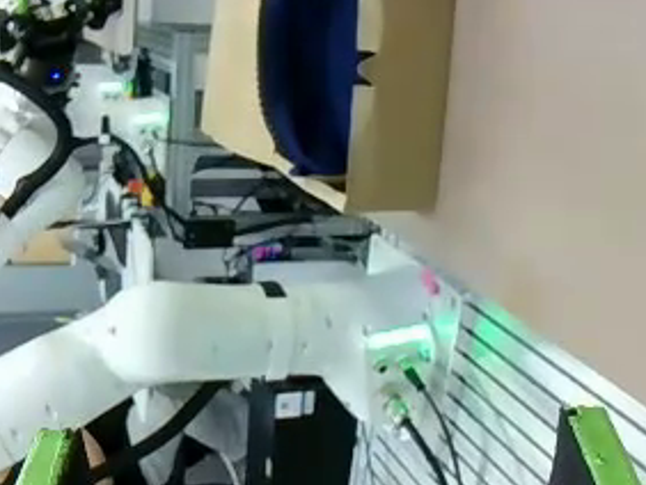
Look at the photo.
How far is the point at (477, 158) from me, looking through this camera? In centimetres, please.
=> 65.0 centimetres
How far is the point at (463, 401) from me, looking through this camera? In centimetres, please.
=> 94.1 centimetres
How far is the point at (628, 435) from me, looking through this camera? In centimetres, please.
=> 69.5 centimetres
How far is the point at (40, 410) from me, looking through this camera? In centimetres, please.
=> 82.1 centimetres
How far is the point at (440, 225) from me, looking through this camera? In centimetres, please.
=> 70.8 centimetres
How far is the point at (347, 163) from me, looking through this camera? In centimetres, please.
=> 73.5 centimetres
